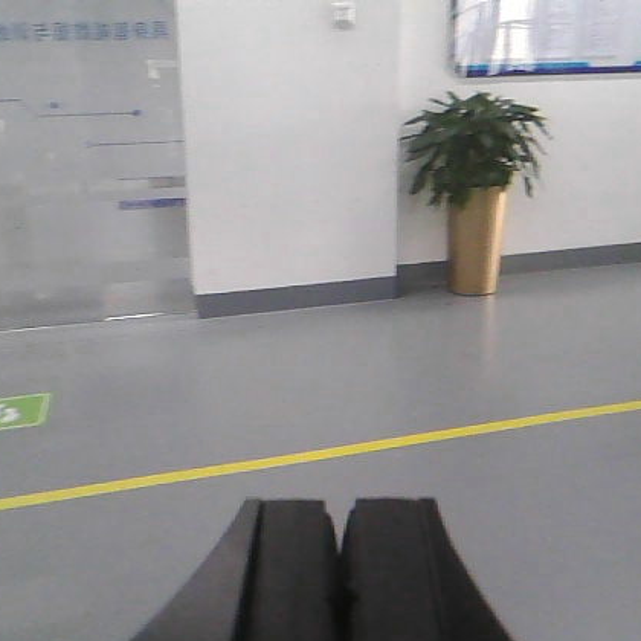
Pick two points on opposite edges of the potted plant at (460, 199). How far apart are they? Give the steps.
Actual size: about 77.2 cm
Edges: (448, 260), (483, 94)
Size in pixels = sqrt((483 - 448)^2 + (260 - 94)^2) = 170 px
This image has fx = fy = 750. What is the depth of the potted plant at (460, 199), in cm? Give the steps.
Depth = focal length * actual size / size in pixels = 750 * 77.2 / 170 = 340.6 cm
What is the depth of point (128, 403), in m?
2.46
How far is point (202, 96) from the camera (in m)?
3.10
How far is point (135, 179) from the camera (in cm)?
314.1
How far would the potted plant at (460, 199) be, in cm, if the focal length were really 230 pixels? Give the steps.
Depth = focal length * actual size / size in pixels = 230 * 77.2 / 170 = 104.4 cm
